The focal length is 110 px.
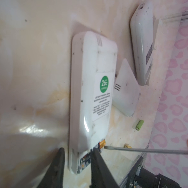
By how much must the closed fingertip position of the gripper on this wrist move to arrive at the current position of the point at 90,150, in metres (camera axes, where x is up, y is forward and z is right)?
(0.001, 0.006, 0.012)

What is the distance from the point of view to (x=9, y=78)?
52 millimetres

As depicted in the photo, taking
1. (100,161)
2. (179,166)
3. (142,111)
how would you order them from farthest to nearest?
(179,166)
(142,111)
(100,161)

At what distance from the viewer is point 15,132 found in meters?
0.060

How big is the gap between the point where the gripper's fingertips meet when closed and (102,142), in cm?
4.9

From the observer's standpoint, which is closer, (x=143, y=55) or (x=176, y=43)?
(x=143, y=55)

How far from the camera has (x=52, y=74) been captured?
7.4cm

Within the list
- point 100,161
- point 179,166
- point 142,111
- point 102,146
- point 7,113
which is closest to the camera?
point 7,113

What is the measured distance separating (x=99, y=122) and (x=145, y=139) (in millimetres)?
515

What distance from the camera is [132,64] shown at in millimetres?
204

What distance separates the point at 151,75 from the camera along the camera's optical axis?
1.153 ft

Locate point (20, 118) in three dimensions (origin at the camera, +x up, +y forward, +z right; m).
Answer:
(-0.015, 0.061, -0.047)

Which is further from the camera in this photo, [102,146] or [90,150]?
[102,146]

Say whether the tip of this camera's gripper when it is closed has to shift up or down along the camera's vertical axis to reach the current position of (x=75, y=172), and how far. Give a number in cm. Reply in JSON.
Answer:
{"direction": "down", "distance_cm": 2.3}

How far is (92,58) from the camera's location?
0.080m

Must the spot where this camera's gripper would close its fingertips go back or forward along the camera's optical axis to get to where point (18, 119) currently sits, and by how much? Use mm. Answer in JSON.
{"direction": "back", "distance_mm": 33}

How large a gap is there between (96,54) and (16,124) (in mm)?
72

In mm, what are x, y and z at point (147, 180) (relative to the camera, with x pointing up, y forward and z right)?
(-292, 415, 187)

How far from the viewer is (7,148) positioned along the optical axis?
0.058 meters

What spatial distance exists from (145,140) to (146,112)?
196mm

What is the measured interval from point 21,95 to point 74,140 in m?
0.059

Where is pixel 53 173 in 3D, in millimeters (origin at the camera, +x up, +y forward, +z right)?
(-46, 62, -25)

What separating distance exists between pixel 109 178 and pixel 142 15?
0.176m

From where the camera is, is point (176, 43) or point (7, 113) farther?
point (176, 43)

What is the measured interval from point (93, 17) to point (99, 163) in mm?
113

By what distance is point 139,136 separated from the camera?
1.339 ft

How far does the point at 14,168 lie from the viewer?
0.063m
